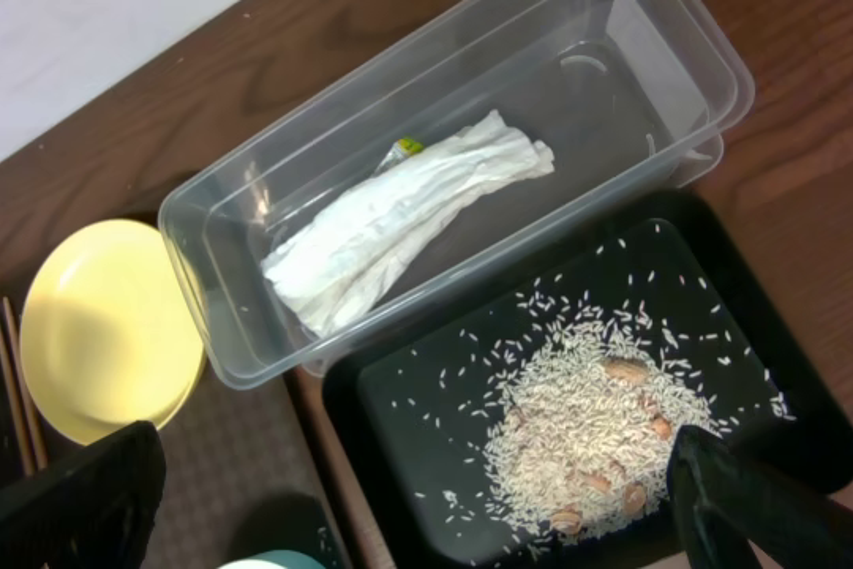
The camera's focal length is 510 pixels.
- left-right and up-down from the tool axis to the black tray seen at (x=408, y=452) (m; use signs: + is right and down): (-0.002, 0.191)
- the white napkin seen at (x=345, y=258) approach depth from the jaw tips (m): 0.252
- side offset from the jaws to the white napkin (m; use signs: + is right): -0.045
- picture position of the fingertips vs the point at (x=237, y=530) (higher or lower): higher
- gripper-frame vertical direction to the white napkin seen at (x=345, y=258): down
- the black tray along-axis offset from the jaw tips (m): 0.210
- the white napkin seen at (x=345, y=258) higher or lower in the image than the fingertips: higher
